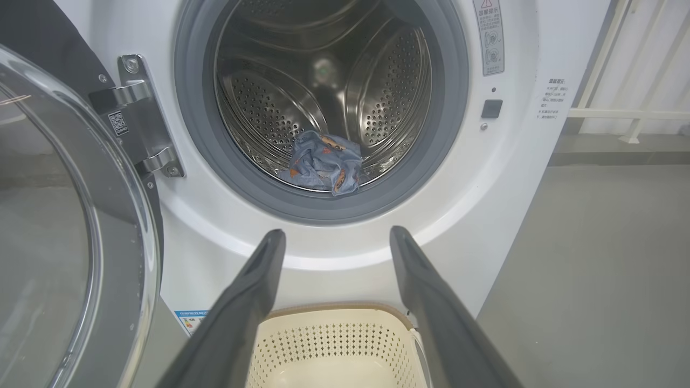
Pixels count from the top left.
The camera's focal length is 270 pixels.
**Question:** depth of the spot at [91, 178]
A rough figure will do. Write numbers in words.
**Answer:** Nineteen centimetres.

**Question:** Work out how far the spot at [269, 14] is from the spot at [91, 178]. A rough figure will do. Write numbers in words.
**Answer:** Forty-four centimetres.

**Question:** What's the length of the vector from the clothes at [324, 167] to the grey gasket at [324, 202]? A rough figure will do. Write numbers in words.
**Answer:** Eight centimetres.

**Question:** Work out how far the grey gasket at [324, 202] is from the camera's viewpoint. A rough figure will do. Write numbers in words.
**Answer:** Thirty-nine centimetres.

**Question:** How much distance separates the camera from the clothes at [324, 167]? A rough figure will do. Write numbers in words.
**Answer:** Forty-four centimetres.

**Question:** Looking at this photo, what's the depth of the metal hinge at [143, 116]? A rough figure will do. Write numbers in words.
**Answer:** Twenty-six centimetres.

